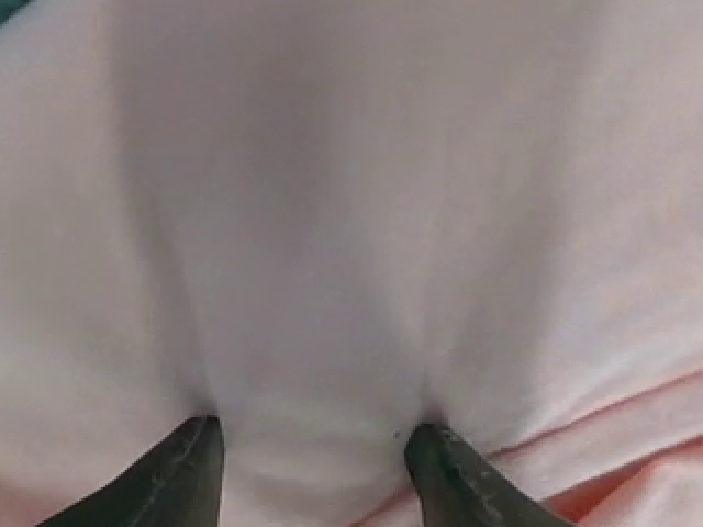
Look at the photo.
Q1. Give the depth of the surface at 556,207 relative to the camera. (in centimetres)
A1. approx. 12.5 cm

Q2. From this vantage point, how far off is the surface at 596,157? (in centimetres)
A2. approx. 12.1 cm

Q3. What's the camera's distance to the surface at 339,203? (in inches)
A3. approx. 4.9 in

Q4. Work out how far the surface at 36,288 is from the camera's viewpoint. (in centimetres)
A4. approx. 13.4 cm

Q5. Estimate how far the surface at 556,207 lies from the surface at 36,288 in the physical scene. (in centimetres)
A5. approx. 8.1 cm

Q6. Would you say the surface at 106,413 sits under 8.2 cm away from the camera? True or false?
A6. false

